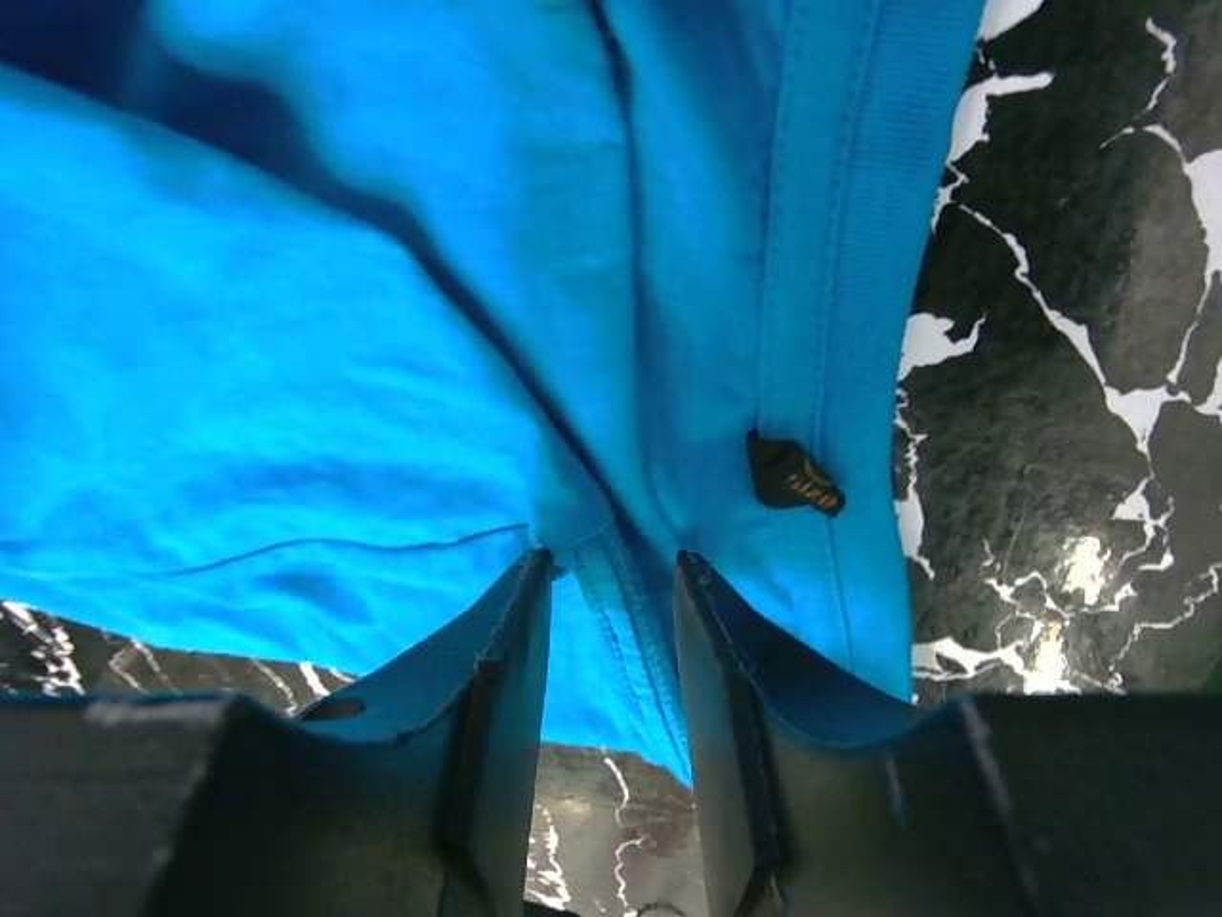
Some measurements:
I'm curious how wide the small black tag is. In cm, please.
1.6cm

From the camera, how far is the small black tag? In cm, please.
12.4cm

